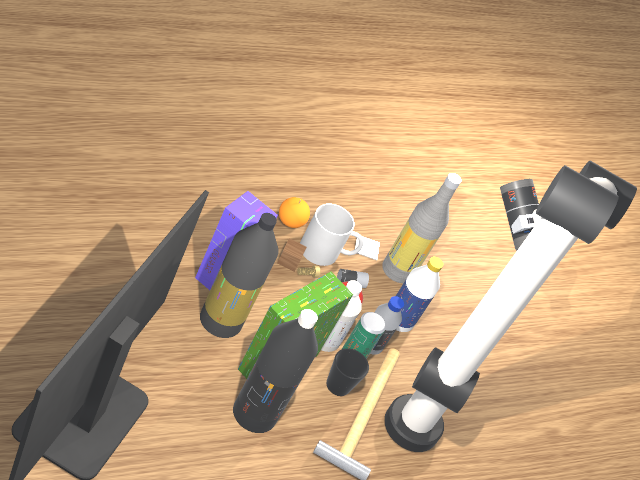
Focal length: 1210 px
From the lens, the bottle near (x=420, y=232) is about 8.2ft away.
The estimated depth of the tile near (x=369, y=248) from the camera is 8.7ft.
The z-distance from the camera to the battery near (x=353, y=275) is 8.4ft.
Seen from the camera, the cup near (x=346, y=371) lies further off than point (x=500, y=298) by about 1.2ft.
